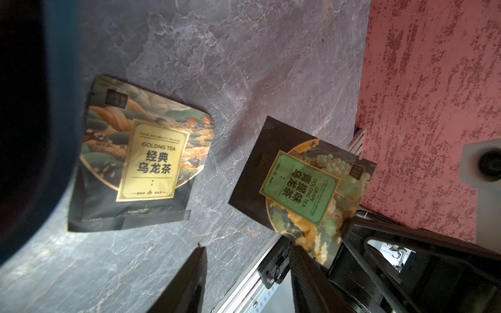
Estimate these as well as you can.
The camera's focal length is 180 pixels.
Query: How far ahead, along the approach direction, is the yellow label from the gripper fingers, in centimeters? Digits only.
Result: 4.0
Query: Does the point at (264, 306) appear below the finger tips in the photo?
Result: yes
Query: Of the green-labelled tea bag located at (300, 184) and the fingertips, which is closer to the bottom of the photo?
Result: the fingertips
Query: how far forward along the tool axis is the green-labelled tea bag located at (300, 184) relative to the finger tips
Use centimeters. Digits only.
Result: 4.7
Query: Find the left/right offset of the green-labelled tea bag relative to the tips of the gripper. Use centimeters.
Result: right by 3.9
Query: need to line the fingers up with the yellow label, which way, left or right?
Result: left
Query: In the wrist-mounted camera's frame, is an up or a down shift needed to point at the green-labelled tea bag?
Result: up
